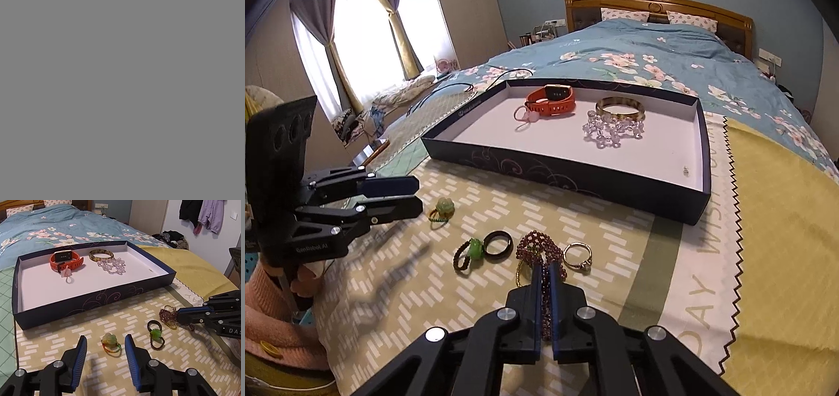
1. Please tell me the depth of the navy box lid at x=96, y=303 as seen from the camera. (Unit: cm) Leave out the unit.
18.3
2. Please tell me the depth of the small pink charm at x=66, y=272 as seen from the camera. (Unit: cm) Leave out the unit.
23.2
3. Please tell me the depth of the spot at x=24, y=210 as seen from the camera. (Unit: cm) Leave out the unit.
118.7
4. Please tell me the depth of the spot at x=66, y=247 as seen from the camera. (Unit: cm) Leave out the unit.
28.1
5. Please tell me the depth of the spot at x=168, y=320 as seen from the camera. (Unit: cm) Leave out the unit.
19.3
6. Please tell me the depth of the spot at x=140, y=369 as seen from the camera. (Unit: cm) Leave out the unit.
7.5
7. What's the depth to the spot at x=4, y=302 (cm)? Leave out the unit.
15.7
